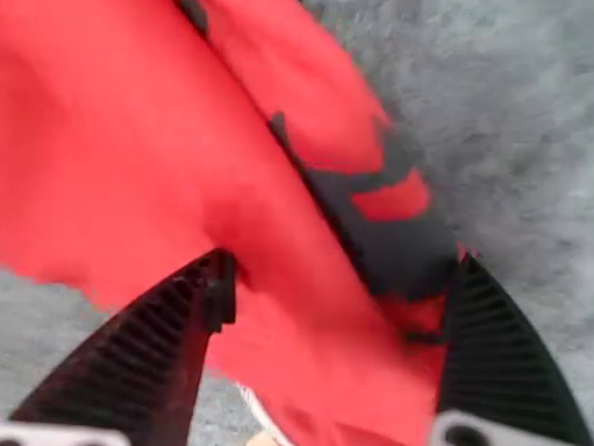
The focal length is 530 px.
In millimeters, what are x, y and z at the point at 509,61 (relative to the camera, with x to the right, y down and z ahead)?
(50, -38, 125)

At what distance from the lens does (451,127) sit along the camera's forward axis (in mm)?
135

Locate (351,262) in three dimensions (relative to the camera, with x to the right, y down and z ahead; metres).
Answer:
(0.015, 0.011, 0.145)

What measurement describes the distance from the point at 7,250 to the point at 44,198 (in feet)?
0.07

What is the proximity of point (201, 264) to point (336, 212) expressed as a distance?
3.7cm

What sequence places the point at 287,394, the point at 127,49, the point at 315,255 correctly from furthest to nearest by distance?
the point at 287,394 → the point at 315,255 → the point at 127,49

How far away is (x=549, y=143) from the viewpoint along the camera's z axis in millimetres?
138

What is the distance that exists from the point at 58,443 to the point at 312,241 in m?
0.07

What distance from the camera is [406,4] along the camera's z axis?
11.6 cm

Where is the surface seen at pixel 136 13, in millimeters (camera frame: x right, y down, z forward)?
(-35, -45, 110)

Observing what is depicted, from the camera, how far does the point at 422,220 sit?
0.14 metres

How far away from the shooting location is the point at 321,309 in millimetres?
143

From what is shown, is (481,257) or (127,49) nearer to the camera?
(127,49)

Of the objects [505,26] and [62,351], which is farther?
[62,351]

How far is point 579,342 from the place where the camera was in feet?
0.60

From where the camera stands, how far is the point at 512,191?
5.78 inches

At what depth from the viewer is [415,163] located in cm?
13.9

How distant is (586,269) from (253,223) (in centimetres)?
10.3

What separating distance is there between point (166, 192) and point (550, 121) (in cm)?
9.8

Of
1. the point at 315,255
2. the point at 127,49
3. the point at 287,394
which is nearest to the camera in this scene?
the point at 127,49

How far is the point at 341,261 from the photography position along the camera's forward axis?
0.14 meters

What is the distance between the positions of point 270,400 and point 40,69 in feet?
0.39

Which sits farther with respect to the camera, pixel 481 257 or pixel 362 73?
pixel 481 257
